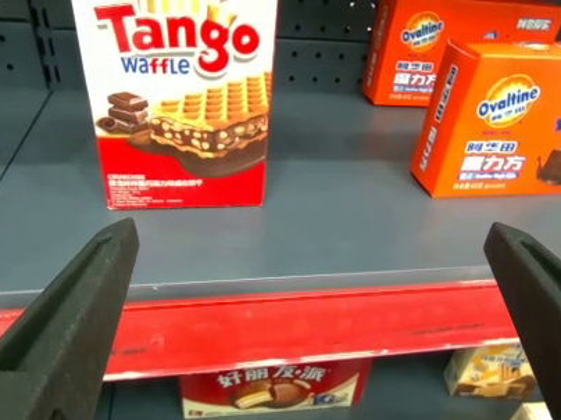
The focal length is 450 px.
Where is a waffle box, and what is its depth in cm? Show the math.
Location: (181, 96)
Endpoints: (90, 105), (271, 105)
Span in the image = 271 - 90 = 181 px
Real span: about 10.6 cm
Depth = focal length * real span / span in the image = 450 * 10.6 / 181 = 26.4 cm
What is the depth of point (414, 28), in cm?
46.3
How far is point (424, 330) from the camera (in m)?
0.279
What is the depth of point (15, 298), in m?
0.226
